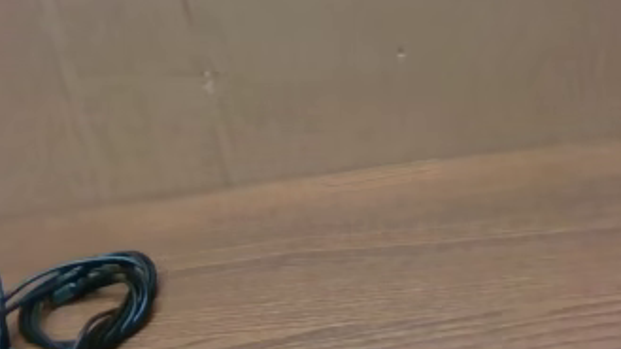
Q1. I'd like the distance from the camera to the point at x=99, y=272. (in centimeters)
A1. 49.1 cm.

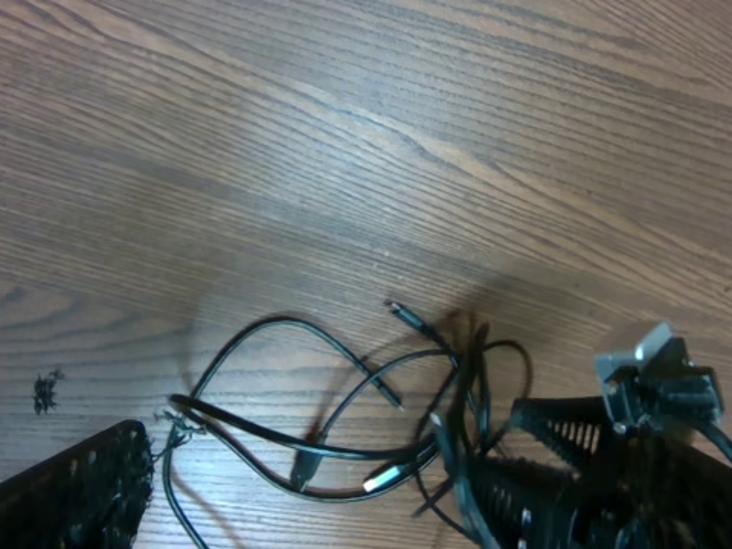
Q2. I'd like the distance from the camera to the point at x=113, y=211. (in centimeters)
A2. 29.8 cm.

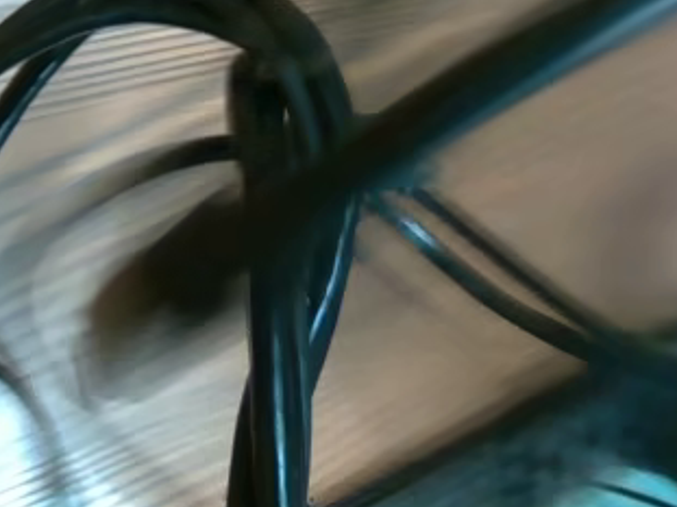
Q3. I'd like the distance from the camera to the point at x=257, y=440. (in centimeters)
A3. 8.3 cm.

